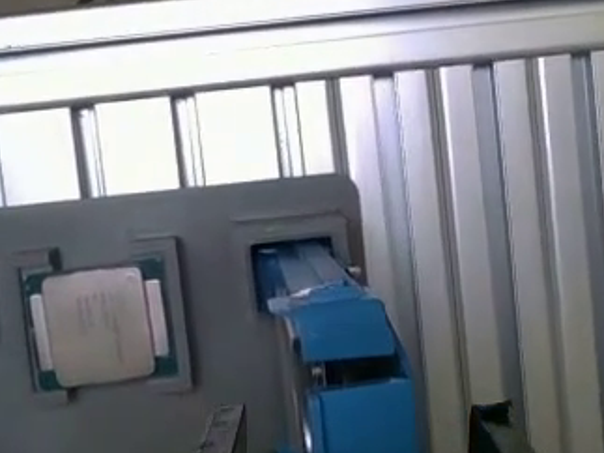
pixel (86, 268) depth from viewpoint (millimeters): 278
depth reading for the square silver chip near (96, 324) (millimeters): 277
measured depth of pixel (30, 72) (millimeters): 287
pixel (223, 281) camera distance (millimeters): 287
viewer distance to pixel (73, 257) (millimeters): 285
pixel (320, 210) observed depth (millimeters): 286
